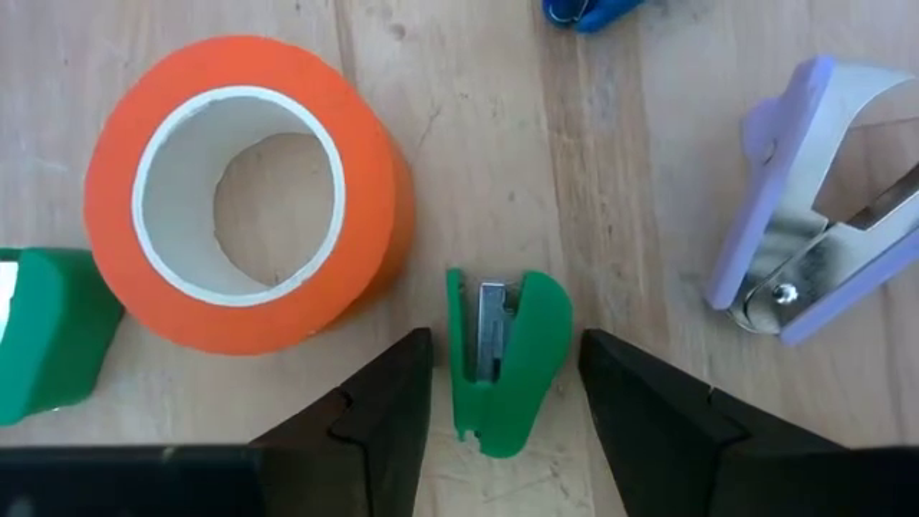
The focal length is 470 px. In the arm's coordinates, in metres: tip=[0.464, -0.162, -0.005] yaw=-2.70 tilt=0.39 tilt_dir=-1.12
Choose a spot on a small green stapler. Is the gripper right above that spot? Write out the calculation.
Small green stapler: pixel (500, 356)
Spot straight below the gripper: (506, 343)
Error right in the picture ~ -0.002 m
Error up in the picture ~ -0.002 m
Picture right, in the arm's axes = (cos(yaw), sin(yaw)) = (cos(-2.70), sin(-2.70)) = (-0.904, -0.427)
Picture up, in the arm's axes = (-sin(yaw), cos(yaw)) = (0.427, -0.904)
Move = error right * picture right + error up * picture up = -0.002 * (-0.904, -0.427) + (-0.002) * (0.427, -0.904) = (0.001, 0.003) m
Goal = tip + move = (0.464, -0.162) + (0.001, 0.003) = (0.465, -0.159) m
Length of the move = sqrt(0.001**2 + 0.003**2) = 0.003 m
Lined up (within 0.02 m)? 0.003 < 0.02, so yes
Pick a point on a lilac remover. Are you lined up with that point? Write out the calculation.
Lilac remover: pixel (777, 175)
Spot straight below the gripper: (506, 343)
Error right in the picture ~ 0.053 m
Error up in the picture ~ 0.035 m
Picture right, in the arm's axes = (cos(yaw), sin(yaw)) = (cos(-2.70), sin(-2.70)) = (-0.904, -0.427)
Picture up, in the arm's axes = (-sin(yaw), cos(yaw)) = (0.427, -0.904)
Move = error right * picture right + error up * picture up = 0.053 * (-0.904, -0.427) + 0.035 * (0.427, -0.904) = (-0.033, -0.054) m
Goal = tip + move = (0.464, -0.162) + (-0.033, -0.054) = (0.431, -0.216) m
Length of the move = sqrt((-0.033)**2 + (-0.054)**2) = 0.063 m
Lined up (within 0.02 m)? 0.063 >= 0.02, so no
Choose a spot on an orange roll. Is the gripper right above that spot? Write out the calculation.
Orange roll: pixel (246, 194)
Spot straight below the gripper: (506, 343)
Error right in the picture ~ -0.060 m
Error up in the picture ~ 0.034 m
Picture right, in the arm's axes = (cos(yaw), sin(yaw)) = (cos(-2.70), sin(-2.70)) = (-0.904, -0.427)
Picture up, in the arm's axes = (-sin(yaw), cos(yaw)) = (0.427, -0.904)
Move = error right * picture right + error up * picture up = -0.060 * (-0.904, -0.427) + 0.034 * (0.427, -0.904) = (0.069, -0.005) m
Goal = tip + move = (0.464, -0.162) + (0.069, -0.005) = (0.533, -0.167) m
Length of the move = sqrt(0.069**2 + (-0.005)**2) = 0.069 m
Lined up (within 0.02 m)? 0.069 >= 0.02, so no
